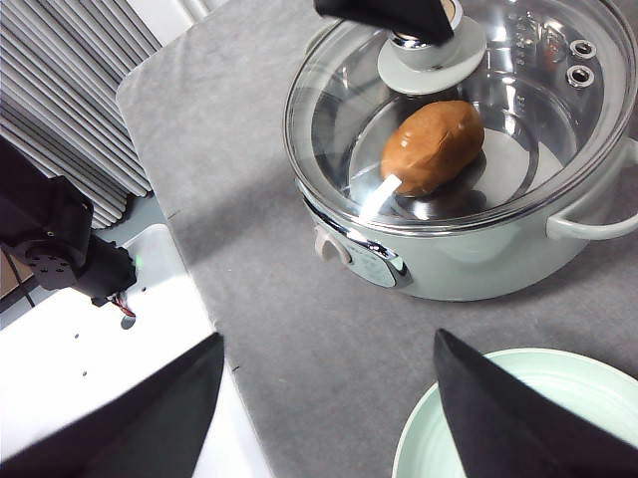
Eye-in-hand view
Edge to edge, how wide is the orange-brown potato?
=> Maybe 8.1 cm.
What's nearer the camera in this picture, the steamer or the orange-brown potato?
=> The steamer is the nearer one.
